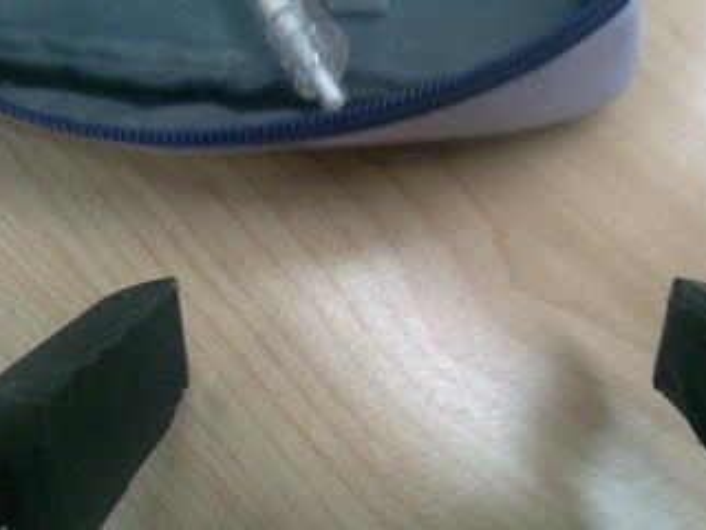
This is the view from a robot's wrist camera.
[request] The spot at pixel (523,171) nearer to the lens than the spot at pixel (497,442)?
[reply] No
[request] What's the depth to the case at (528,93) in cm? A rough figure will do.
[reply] 10
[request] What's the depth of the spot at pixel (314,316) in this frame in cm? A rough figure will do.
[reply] 11
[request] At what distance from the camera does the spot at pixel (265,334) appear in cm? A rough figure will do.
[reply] 11
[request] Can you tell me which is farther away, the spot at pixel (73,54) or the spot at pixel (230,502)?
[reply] spot at pixel (73,54)
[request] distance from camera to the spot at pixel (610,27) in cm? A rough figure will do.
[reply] 10
